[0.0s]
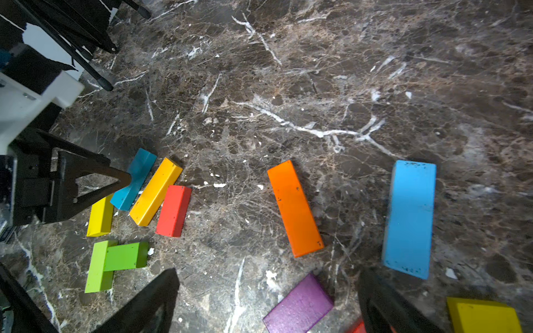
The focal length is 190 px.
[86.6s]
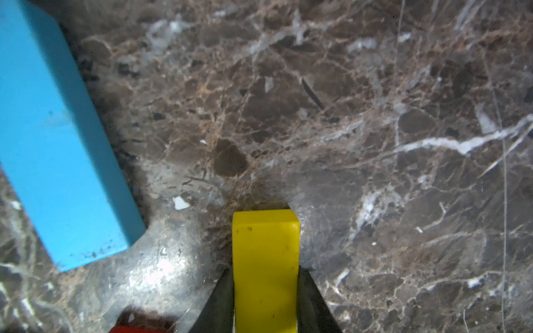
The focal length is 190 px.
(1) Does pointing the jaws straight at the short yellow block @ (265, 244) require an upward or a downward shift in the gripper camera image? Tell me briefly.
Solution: Looks like up.
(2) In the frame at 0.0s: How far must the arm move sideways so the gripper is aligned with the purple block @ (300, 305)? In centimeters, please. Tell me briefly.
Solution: 3.1 centimetres to the right.
